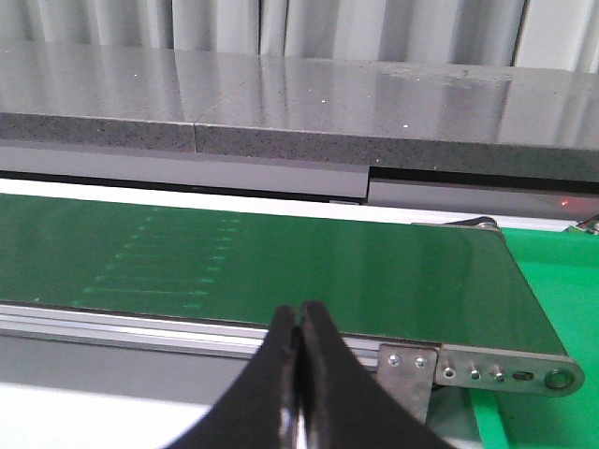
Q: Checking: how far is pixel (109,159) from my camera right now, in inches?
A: Its depth is about 24.0in.
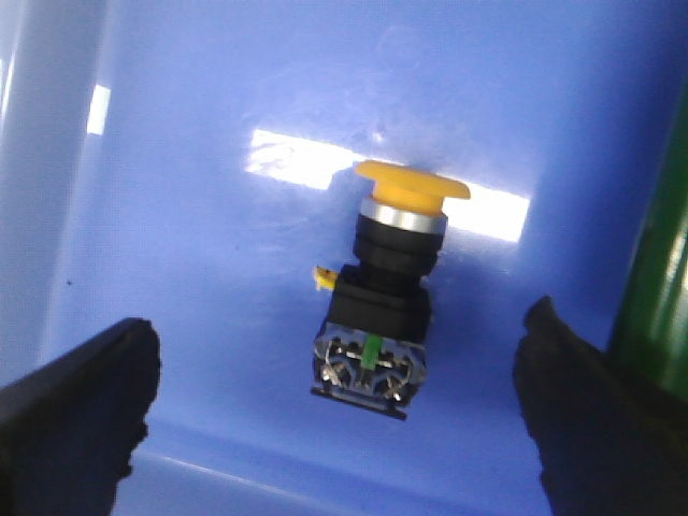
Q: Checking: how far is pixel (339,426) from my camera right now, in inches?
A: Its depth is about 7.9in.
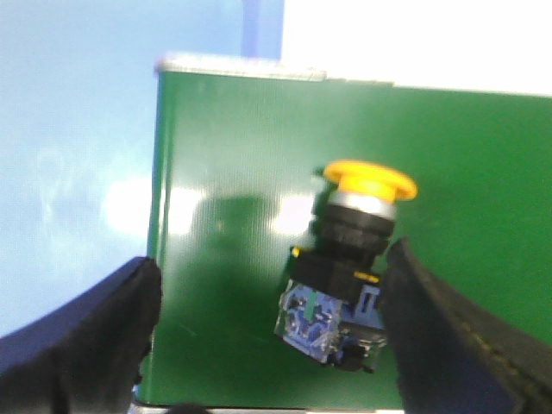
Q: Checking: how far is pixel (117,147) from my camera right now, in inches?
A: Its depth is about 10.1in.
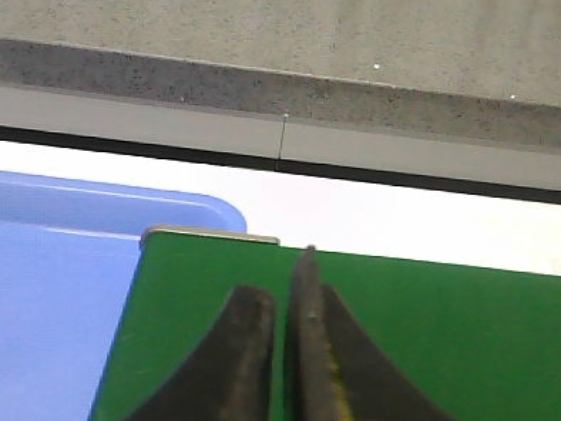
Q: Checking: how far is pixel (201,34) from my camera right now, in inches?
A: Its depth is about 22.9in.
